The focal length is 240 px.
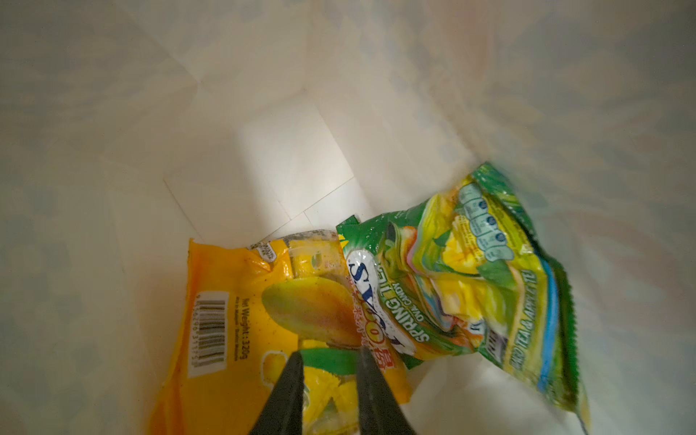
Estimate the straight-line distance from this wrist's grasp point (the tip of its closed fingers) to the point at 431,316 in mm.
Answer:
89

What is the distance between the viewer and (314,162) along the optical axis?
22.6 cm

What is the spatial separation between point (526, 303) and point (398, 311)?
0.07 m

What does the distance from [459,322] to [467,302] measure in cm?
1.5

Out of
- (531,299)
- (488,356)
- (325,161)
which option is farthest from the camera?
(325,161)

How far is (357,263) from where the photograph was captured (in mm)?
185

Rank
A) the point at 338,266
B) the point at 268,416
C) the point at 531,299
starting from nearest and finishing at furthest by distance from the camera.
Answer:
1. the point at 268,416
2. the point at 531,299
3. the point at 338,266

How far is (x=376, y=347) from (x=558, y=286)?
0.363 ft

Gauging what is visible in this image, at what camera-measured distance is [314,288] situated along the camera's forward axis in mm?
176

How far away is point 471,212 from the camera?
0.12 metres

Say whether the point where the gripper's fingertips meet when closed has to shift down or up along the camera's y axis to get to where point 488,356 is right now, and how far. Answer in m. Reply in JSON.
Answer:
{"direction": "down", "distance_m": 0.024}

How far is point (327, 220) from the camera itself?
22.3 centimetres

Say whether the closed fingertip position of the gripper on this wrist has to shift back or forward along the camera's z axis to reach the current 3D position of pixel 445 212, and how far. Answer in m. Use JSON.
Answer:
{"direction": "forward", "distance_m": 0.039}

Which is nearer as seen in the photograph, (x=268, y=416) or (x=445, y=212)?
(x=268, y=416)

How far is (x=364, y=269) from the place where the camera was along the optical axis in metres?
0.18

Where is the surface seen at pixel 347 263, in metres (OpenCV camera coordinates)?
(0.011, 0.032, 0.189)

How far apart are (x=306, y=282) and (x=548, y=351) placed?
0.444ft

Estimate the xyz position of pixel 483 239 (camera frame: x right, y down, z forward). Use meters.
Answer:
(0.074, 0.009, 0.118)

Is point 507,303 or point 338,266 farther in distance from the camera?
point 338,266

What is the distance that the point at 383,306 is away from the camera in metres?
0.17

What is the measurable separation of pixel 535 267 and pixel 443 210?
0.05 meters

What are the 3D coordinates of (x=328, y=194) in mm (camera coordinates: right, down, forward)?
(-4, -22, 226)

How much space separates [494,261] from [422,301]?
5.5cm

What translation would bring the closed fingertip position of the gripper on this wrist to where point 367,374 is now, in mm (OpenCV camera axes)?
(12, -4, -17)

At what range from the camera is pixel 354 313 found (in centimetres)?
17.6

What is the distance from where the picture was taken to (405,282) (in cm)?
16.1

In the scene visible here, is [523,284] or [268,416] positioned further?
[523,284]
